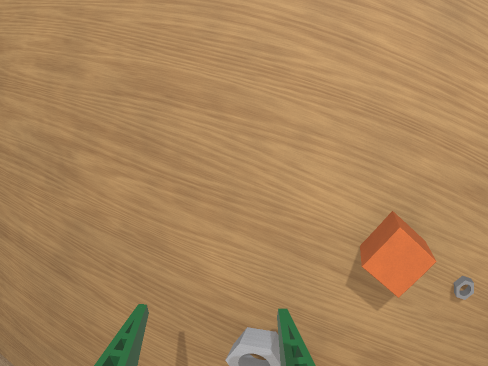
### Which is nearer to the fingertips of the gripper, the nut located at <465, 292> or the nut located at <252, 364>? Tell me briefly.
Looks like the nut located at <252, 364>.

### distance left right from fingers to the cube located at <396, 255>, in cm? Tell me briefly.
Probably 9.5 centimetres right.

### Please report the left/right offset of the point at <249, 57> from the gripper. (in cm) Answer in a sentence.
It's 1.8 centimetres right.

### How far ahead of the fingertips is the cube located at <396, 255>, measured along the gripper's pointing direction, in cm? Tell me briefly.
Approx. 1.6 centimetres.

